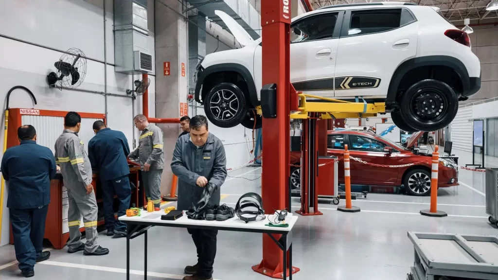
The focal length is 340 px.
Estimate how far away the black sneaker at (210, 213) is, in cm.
281.2
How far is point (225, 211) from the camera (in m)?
2.854
